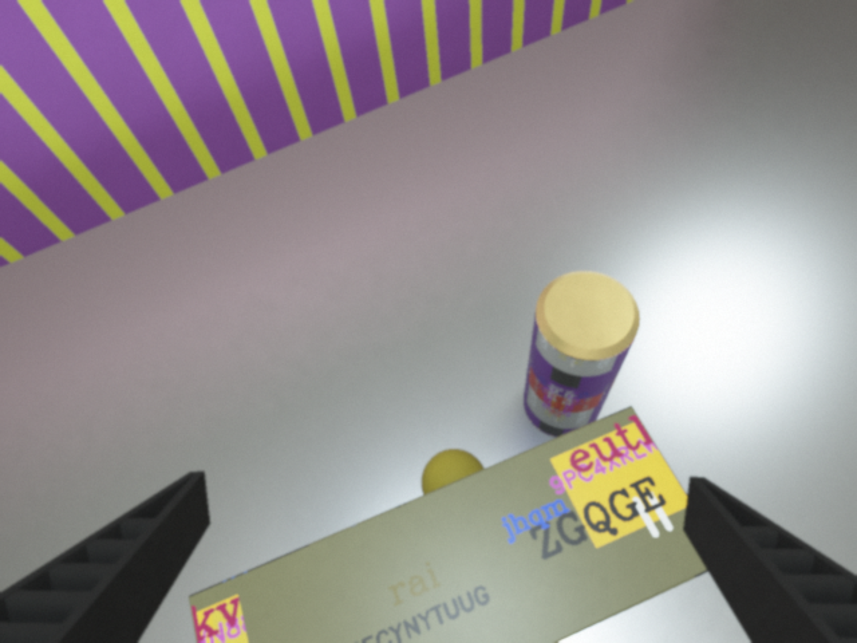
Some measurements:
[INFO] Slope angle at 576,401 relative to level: 90 deg
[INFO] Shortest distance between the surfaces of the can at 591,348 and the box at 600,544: 33 mm
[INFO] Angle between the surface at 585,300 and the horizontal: 0 deg
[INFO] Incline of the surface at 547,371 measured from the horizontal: 90 deg
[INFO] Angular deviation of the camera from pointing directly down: 29 deg
